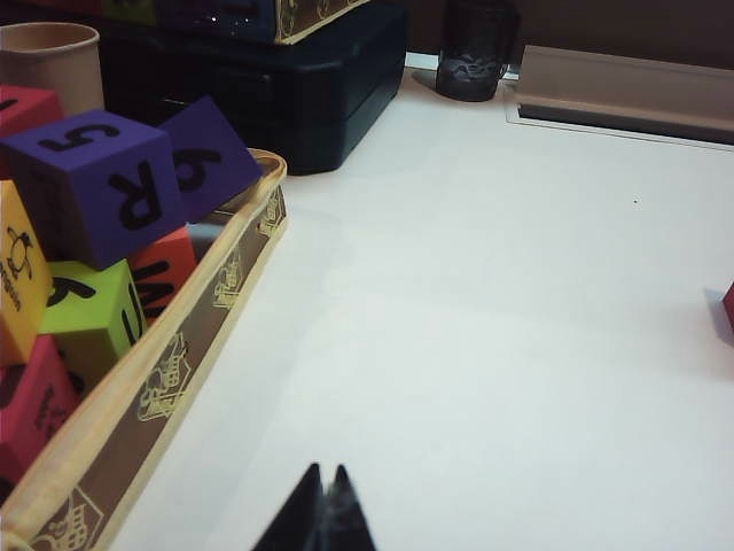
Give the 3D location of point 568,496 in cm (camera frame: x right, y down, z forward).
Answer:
(8.2, 9.5, 22.6)

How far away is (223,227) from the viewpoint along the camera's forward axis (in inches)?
12.06

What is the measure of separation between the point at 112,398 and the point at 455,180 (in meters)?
0.336

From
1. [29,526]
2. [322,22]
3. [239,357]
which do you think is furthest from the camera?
[322,22]

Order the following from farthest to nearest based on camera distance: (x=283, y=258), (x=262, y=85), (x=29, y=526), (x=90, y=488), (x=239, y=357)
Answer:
(x=262, y=85) > (x=283, y=258) > (x=239, y=357) > (x=90, y=488) > (x=29, y=526)

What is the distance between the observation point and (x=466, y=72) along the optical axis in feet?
1.970

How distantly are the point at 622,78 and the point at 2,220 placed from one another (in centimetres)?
64.4

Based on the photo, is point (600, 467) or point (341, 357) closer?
point (600, 467)

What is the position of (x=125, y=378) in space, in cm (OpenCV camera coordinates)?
(-9.6, 3.9, 20.0)

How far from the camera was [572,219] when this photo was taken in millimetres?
414

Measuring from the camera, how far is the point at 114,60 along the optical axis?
1.389ft

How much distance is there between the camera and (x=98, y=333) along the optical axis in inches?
8.39

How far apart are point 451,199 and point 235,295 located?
0.677 feet

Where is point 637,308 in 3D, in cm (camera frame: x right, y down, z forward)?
(16.4, 2.0, 33.0)

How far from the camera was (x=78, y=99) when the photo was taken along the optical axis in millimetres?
397

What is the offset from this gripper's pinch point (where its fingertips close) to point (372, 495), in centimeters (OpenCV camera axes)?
(0.7, 5.4, 12.5)

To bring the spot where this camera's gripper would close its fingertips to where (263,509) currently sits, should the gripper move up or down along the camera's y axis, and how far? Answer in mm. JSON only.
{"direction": "down", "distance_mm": 57}

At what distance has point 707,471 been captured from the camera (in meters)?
0.239

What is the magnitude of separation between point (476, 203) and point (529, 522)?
0.868ft

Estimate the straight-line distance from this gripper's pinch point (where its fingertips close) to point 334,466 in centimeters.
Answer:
14.3

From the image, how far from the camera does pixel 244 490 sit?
0.219 meters

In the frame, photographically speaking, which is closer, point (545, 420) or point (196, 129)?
point (545, 420)

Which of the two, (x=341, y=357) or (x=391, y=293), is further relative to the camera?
(x=391, y=293)

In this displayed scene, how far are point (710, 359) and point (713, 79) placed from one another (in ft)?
1.510

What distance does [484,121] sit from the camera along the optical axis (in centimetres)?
57.2

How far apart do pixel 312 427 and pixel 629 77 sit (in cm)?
58.5

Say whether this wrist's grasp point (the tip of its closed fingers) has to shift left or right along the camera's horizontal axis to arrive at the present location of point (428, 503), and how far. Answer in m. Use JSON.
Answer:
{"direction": "right", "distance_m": 0.031}
